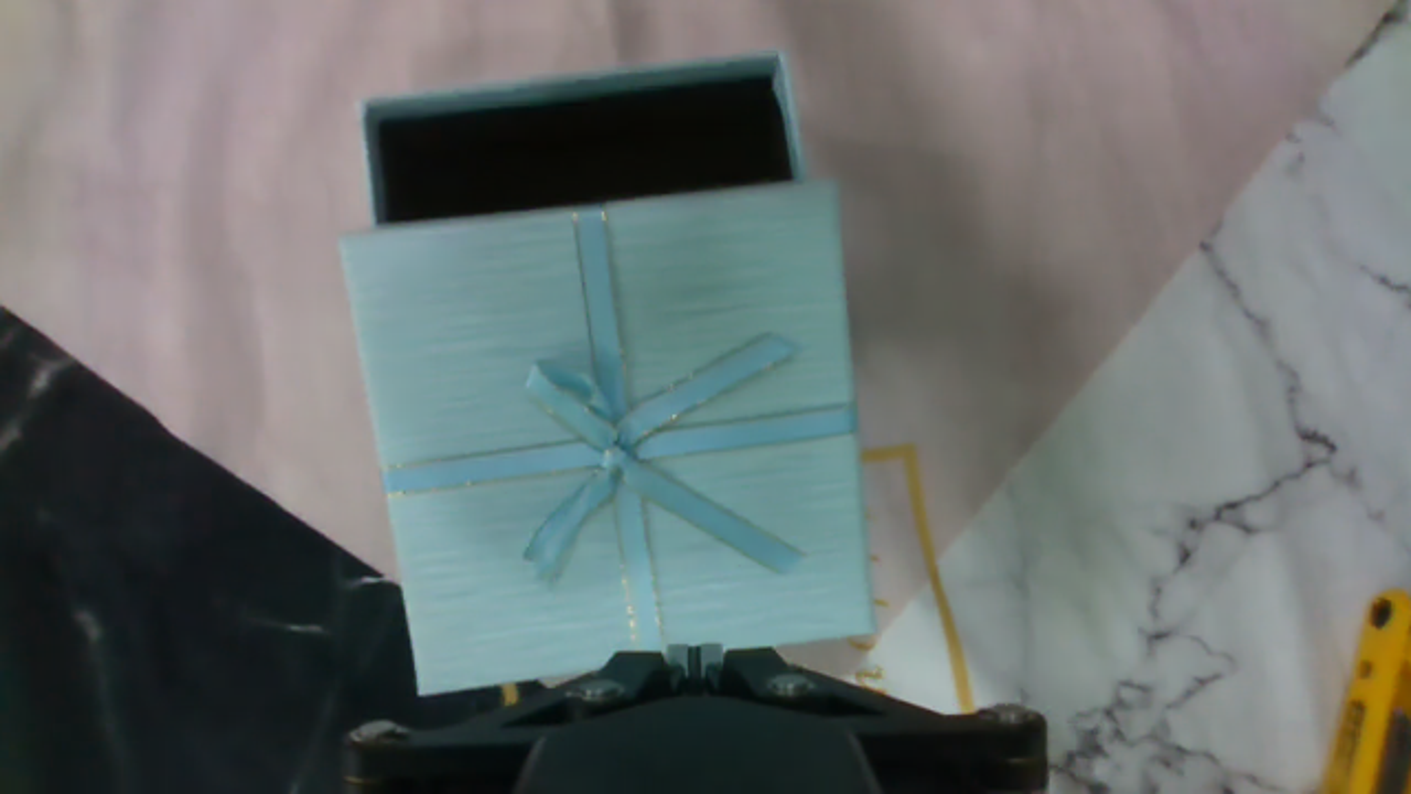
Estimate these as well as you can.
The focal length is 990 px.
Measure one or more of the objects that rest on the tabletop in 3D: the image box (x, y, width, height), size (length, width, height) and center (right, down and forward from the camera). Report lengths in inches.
- open light blue box: [342, 55, 531, 640], [7.9, 5.8, 4.0], [-1.2, -0.5, 13.6] in

